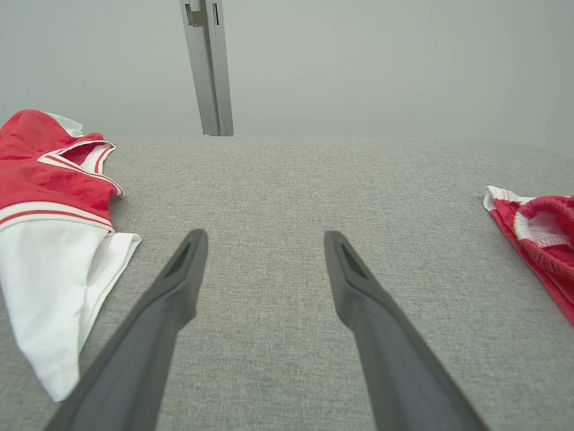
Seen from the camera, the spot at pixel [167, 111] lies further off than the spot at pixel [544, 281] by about 17.5 inches.
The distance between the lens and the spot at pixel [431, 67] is 23.9 inches.
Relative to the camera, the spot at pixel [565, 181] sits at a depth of 12.7 inches.
